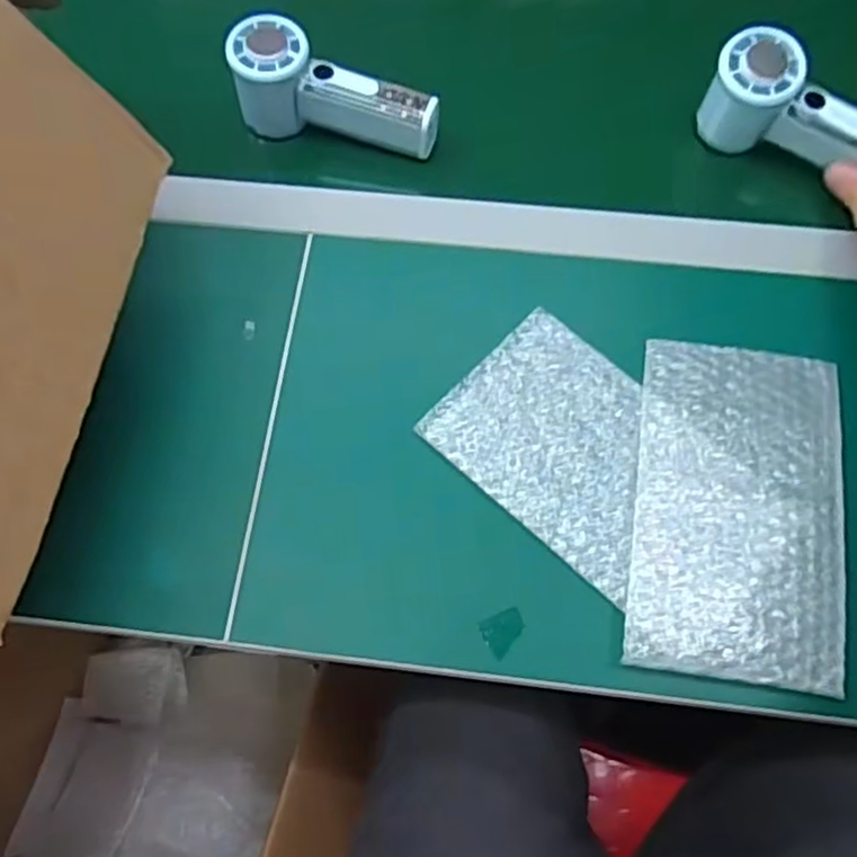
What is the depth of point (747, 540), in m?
0.449
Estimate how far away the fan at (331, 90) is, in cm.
54.6
